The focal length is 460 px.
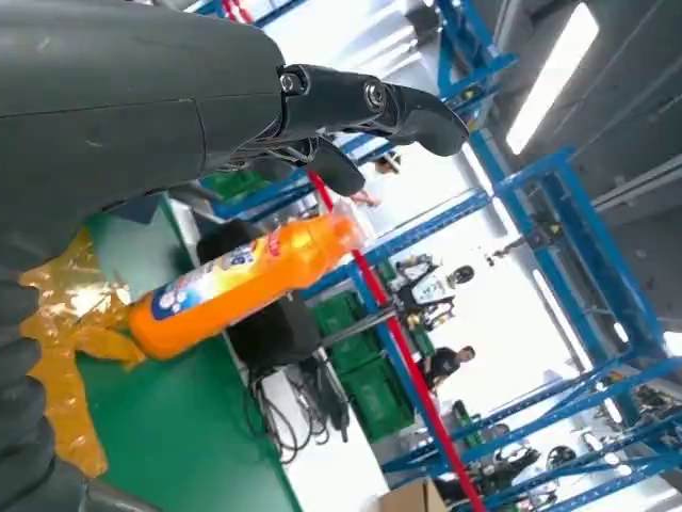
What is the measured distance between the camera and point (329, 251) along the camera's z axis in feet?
1.70

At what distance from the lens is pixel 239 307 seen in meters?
0.51

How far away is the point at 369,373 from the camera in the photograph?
7.506 ft

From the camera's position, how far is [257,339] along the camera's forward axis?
73.6 centimetres

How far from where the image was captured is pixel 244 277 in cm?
50.2
